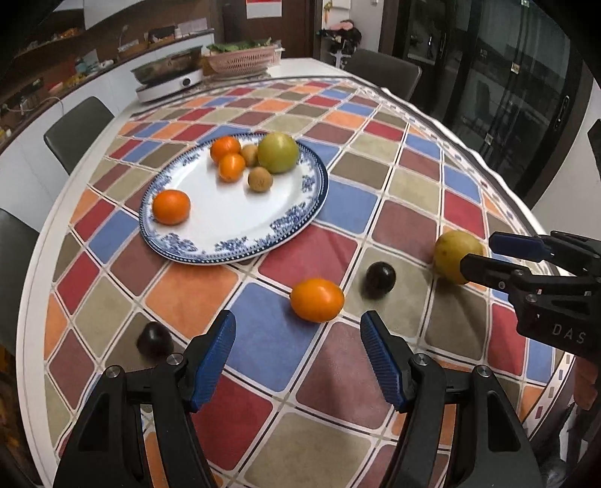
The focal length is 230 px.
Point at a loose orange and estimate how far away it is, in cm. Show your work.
Location: (317, 300)
Opposite edges: (290, 300), (344, 300)
Span in pixels = 344 - 290 = 54 px
Real span ≈ 3.7 cm
Depth = focal length · real span / span in pixels = 230 · 3.7 / 54 = 15.8 cm
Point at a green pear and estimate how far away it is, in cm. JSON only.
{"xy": [277, 153], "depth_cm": 23.2}
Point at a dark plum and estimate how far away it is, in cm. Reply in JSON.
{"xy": [155, 339], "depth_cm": 13.5}
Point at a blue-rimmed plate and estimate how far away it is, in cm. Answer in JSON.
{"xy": [240, 245], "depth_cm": 19.0}
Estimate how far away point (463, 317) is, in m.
0.164
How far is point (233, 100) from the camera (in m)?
0.431
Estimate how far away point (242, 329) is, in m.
0.163
